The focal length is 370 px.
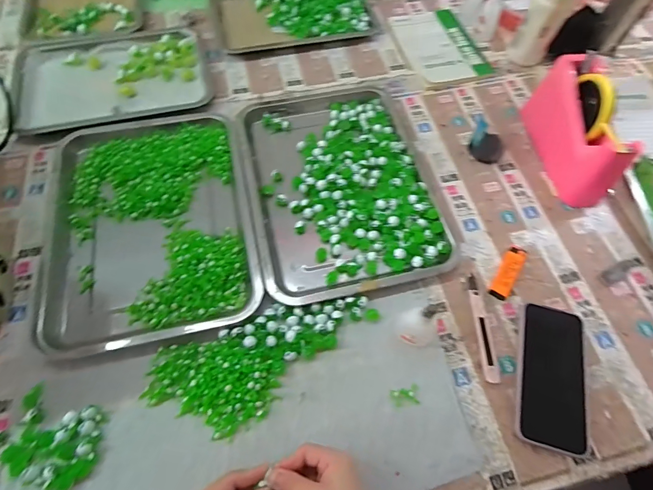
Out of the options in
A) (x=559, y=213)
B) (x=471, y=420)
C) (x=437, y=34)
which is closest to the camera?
(x=471, y=420)

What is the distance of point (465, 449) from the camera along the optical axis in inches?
15.74

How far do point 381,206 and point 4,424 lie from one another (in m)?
0.506

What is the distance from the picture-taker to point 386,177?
55.7 centimetres

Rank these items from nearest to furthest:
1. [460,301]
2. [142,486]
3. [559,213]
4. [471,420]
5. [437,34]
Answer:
1. [142,486]
2. [471,420]
3. [460,301]
4. [559,213]
5. [437,34]

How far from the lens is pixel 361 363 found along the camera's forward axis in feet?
1.433

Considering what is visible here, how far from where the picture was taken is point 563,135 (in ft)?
1.785

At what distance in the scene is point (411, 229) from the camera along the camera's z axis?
0.505 metres

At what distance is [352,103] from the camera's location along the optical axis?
63.2 centimetres

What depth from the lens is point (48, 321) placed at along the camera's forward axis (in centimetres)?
43.2

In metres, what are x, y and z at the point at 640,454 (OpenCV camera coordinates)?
(0.347, 0.231, 0.409)

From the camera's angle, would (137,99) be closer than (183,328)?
No

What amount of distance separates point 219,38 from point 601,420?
2.703ft

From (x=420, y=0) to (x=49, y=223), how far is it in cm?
81.0

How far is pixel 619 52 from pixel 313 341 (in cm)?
87.1

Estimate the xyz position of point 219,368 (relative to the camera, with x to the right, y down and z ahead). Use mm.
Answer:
(-120, 139, 415)

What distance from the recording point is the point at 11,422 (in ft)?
1.312

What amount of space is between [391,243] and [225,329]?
0.240 meters

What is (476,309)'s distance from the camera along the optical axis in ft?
1.539

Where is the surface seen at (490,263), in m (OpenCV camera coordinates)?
(0.225, 0.026, 0.506)

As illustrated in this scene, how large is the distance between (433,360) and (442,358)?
13 mm

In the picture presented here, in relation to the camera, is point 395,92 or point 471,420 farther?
point 395,92

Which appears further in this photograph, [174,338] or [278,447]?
[174,338]
